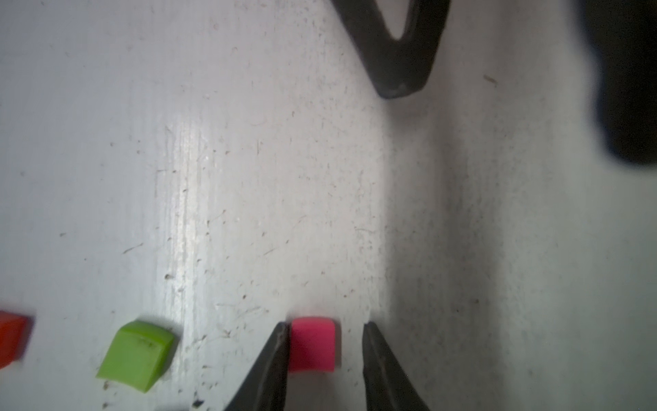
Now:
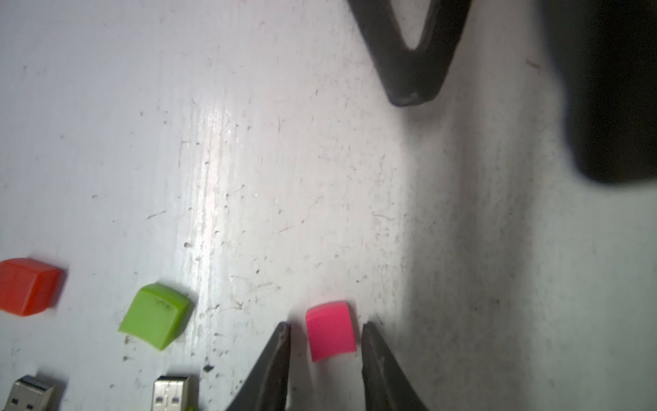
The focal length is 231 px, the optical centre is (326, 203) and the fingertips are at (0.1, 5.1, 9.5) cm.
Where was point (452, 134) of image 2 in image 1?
[423, 146]
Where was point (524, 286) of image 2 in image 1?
[499, 284]
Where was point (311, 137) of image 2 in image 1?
[290, 158]
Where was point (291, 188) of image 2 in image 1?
[273, 209]
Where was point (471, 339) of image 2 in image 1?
[455, 340]
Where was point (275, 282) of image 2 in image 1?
[263, 305]
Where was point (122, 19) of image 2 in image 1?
[87, 49]
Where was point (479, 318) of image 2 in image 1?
[461, 319]
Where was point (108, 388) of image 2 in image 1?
out of view
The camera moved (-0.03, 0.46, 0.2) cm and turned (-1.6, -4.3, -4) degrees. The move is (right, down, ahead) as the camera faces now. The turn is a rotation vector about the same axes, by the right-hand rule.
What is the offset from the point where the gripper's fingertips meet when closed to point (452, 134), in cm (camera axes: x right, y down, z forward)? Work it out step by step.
Match in image 1: (423, 146)
Lens distortion: small
With the camera's turn undone = (423, 146) rotated by (1.6, 4.3, 4) degrees = (449, 145)
Shift in y = 145 - 134 = 11 px
Pixels from centre = 145 - 203 = -58 px
Depth = (focal length · move down - pixels from centre · move ahead) / shift = (231 · 0.46 - (-58) · 0.2) / 11 = (106.26 - (-11.6)) / 11 = 117.86 / 11 = 10.7 cm
Right of the camera ≈ 5.8 cm
Down from the camera ≈ -3.0 cm
From the fingertips = (right, down, depth) - fingertips = (5.8, -3.0, 10.7) - (0.1, 5.1, 9.5) = (5.7, -8.1, 1.2) cm
Between the fingers? no
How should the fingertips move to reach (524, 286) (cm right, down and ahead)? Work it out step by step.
Match in image 1: (499, 284)
Lens distortion: small
With the camera's turn undone = (499, 284) rotated by (1.6, 4.3, 4) degrees = (519, 295)
Shift in y = 295 - 286 = 9 px, too small to triangulate
Estimated depth ≈ 10.4 cm
Right of the camera ≈ 8.9 cm
Down from the camera ≈ 3.5 cm
From the fingertips = (right, down, depth) - fingertips = (8.9, 3.5, 10.4) - (0.1, 5.1, 9.5) = (8.8, -1.6, 0.9) cm
Between the fingers? no
